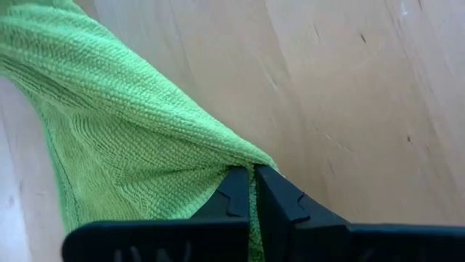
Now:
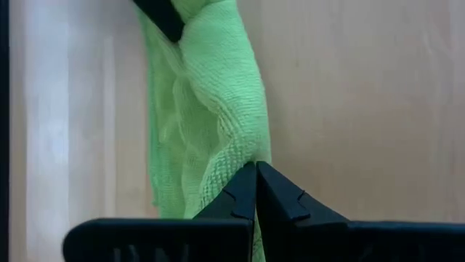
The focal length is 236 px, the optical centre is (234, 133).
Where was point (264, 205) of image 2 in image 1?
on the gripper
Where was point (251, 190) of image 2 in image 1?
on the gripper
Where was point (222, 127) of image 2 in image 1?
moved
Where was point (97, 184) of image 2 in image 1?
out of view
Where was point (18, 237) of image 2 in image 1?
out of view
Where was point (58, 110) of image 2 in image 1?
out of view
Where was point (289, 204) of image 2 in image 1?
on the gripper
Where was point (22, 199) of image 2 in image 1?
out of view
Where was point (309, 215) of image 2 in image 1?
on the gripper
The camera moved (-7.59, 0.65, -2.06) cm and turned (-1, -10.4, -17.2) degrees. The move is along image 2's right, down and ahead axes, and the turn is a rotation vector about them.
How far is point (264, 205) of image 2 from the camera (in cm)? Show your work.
In image 1: it moves with the camera, so can't triangulate
Depth ≈ 8.5 cm
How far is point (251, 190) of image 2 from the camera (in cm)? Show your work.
In image 1: it moves with the camera, so can't triangulate
Depth ≈ 7.5 cm
